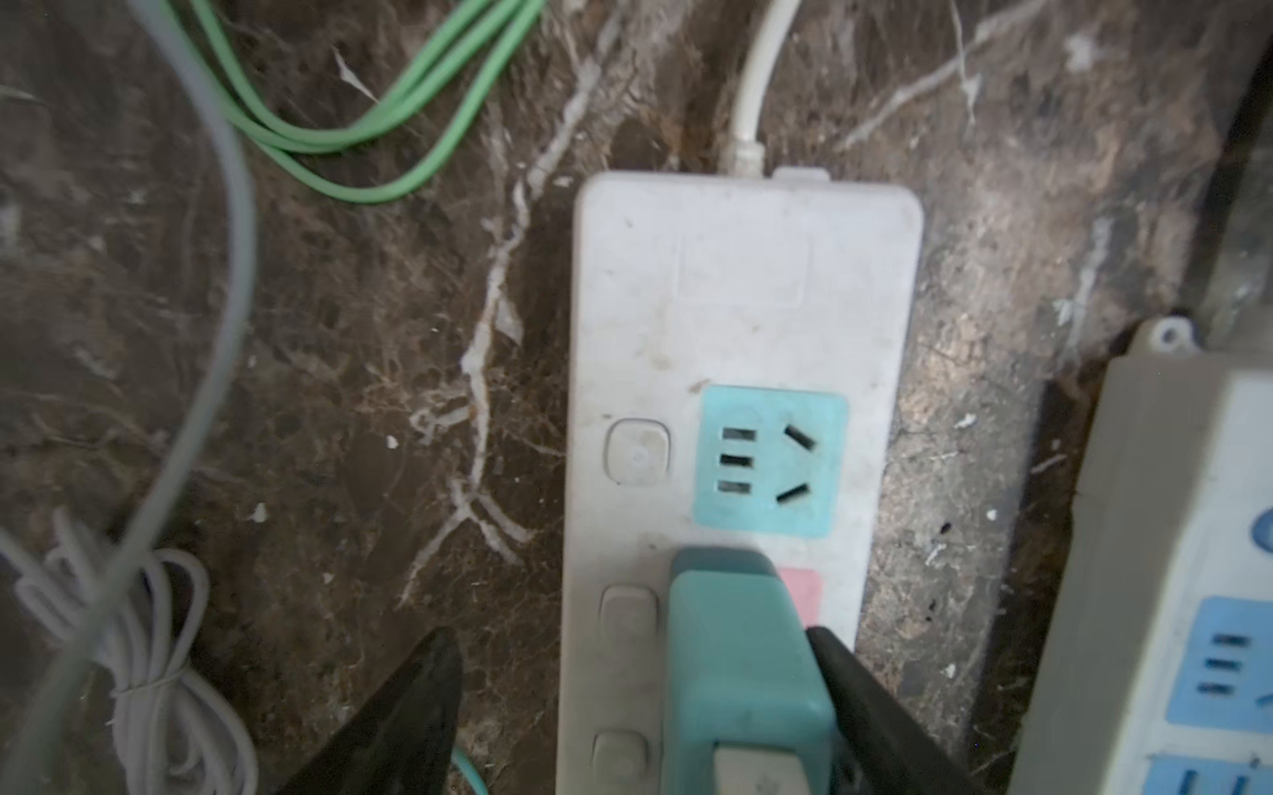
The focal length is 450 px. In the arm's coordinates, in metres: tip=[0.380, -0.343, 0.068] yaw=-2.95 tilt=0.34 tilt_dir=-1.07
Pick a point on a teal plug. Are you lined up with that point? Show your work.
Teal plug: pixel (744, 661)
Spot straight below the gripper: (635, 594)
Offset right in the picture ≈ 0.022 m
Offset up in the picture ≈ 0.010 m (measured in the arm's xy plane; from this camera angle, the point appears below the landing spot)
Picture right, in the arm's axes = (cos(yaw), sin(yaw)) = (cos(-2.95), sin(-2.95)) = (-0.982, -0.190)
Picture up, in the arm's axes = (-sin(yaw), cos(yaw)) = (0.190, -0.982)
Move = offset right × picture right + offset up × picture up = 0.022 × (-0.982, -0.190) + 0.010 × (0.190, -0.982) = (-0.020, -0.014) m
Target = tip + move = (0.380, -0.343) + (-0.020, -0.014) = (0.360, -0.357) m
Length of the move = √((-0.020)² + (-0.014)²) = 0.024 m
Lined up (within 0.02 m)? 0.024 ≥ 0.02, so no
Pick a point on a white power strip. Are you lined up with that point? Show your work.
White power strip: pixel (736, 289)
Spot straight below the gripper: (635, 594)
Offset right in the picture ≈ 0.023 m
Offset up in the picture ≈ 0.072 m
Picture right, in the arm's axes = (cos(yaw), sin(yaw)) = (cos(-2.95), sin(-2.95)) = (-0.982, -0.190)
Picture up, in the arm's axes = (-sin(yaw), cos(yaw)) = (0.190, -0.982)
Move = offset right × picture right + offset up × picture up = 0.023 × (-0.982, -0.190) + 0.072 × (0.190, -0.982) = (-0.009, -0.075) m
Target = tip + move = (0.380, -0.343) + (-0.009, -0.075) = (0.371, -0.418) m
Length of the move = √((-0.009)² + (-0.075)²) = 0.076 m
Lined up (within 0.02 m)? 0.076 ≥ 0.02, so no
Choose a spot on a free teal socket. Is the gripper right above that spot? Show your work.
Free teal socket: pixel (768, 464)
Spot straight below the gripper: (635, 594)
Offset right in the picture ≈ 0.032 m
Offset up in the picture ≈ 0.033 m
Picture right, in the arm's axes = (cos(yaw), sin(yaw)) = (cos(-2.95), sin(-2.95)) = (-0.982, -0.190)
Picture up, in the arm's axes = (-sin(yaw), cos(yaw)) = (0.190, -0.982)
Move = offset right × picture right + offset up × picture up = 0.032 × (-0.982, -0.190) + 0.033 × (0.190, -0.982) = (-0.025, -0.038) m
Target = tip + move = (0.380, -0.343) + (-0.025, -0.038) = (0.355, -0.381) m
Length of the move = √((-0.025)² + (-0.038)²) = 0.045 m
Lined up (within 0.02 m)? 0.045 ≥ 0.02, so no
